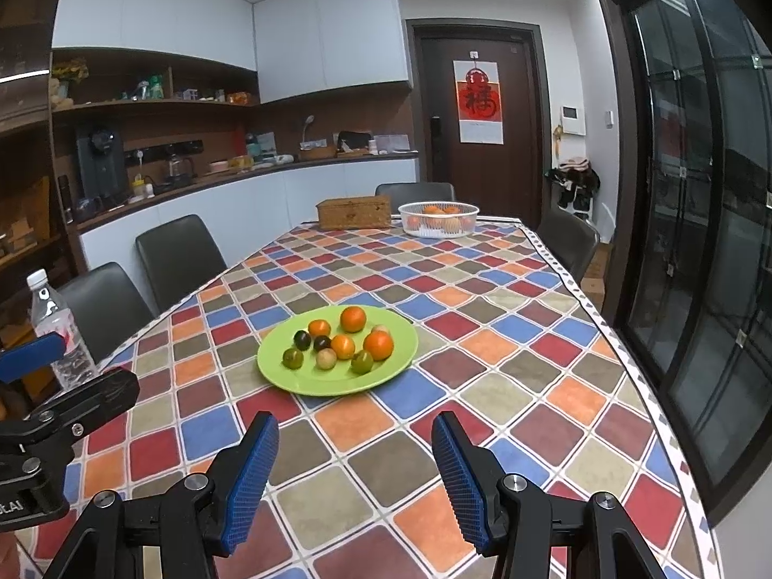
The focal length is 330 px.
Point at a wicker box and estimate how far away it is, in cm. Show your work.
Pixel: (354, 212)
Opposite edges: (318, 214), (390, 211)
Size in the image = sqrt((390 - 318)^2 + (214 - 211)^2) = 72 px
Actual size ≈ 25.4 cm
Depth = focal length * actual size / size in the image = 330 * 25.4 / 72 = 116.4 cm
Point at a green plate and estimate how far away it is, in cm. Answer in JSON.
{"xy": [306, 380], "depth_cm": 40.1}
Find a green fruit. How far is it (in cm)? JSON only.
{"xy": [291, 359], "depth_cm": 42.5}
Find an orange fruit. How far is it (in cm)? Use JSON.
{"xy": [351, 317], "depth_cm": 49.2}
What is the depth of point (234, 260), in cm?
165.0
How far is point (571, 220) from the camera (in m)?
0.715
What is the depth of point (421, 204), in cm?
110.4
